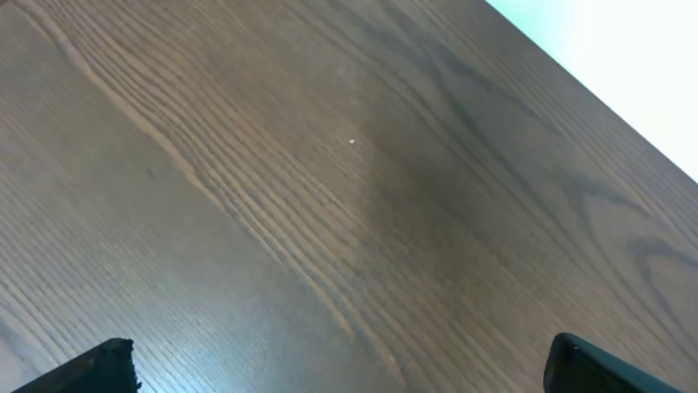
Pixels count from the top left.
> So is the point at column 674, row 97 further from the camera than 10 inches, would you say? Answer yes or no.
Yes
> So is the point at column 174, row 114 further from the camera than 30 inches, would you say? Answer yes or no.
No
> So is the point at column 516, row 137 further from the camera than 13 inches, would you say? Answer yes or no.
Yes
